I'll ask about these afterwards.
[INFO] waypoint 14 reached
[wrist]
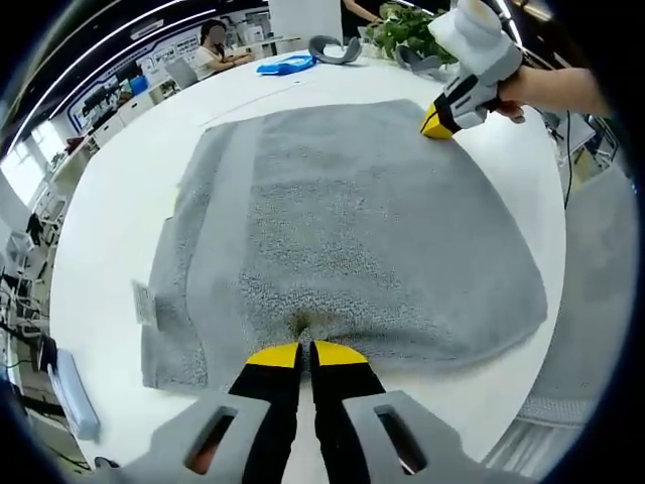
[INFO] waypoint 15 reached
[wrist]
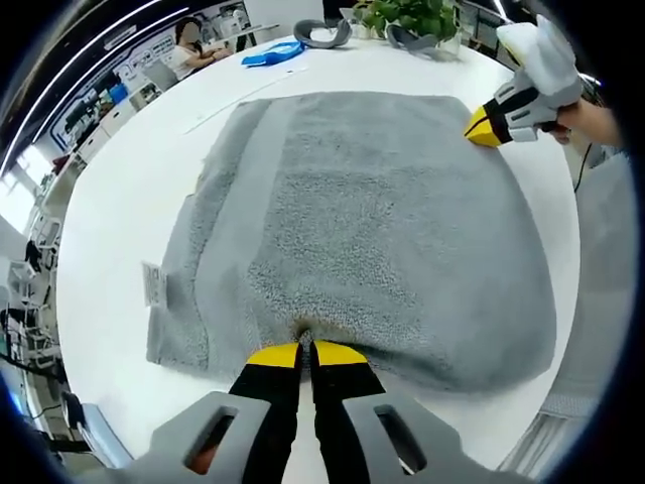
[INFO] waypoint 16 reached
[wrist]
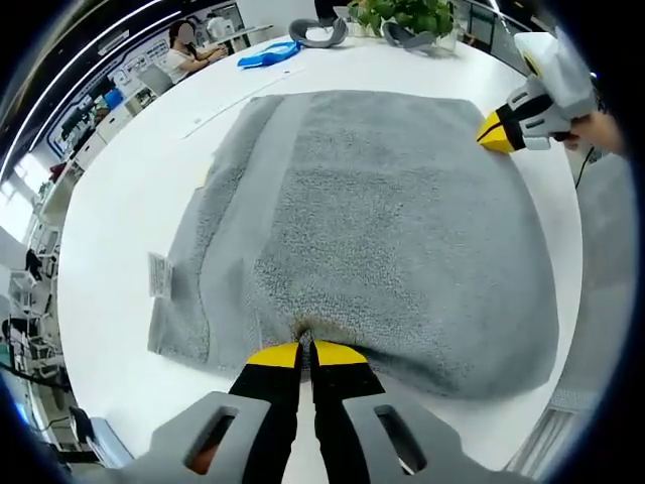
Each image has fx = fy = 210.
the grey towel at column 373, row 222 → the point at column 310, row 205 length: 1.8 inches
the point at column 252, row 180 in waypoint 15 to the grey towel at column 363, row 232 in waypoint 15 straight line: 4.1 inches
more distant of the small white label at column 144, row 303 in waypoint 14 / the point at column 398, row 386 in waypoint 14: the small white label at column 144, row 303 in waypoint 14
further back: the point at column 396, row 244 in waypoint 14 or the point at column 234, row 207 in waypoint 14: the point at column 234, row 207 in waypoint 14
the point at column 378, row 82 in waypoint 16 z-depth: 10.2 inches
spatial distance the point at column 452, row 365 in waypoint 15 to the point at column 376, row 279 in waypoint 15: 2.9 inches
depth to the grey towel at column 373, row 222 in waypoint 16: 5.3 inches
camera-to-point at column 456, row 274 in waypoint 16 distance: 4.2 inches
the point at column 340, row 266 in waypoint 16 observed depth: 5.0 inches
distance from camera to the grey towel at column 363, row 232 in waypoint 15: 5.4 inches
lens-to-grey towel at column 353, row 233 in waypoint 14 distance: 5.8 inches
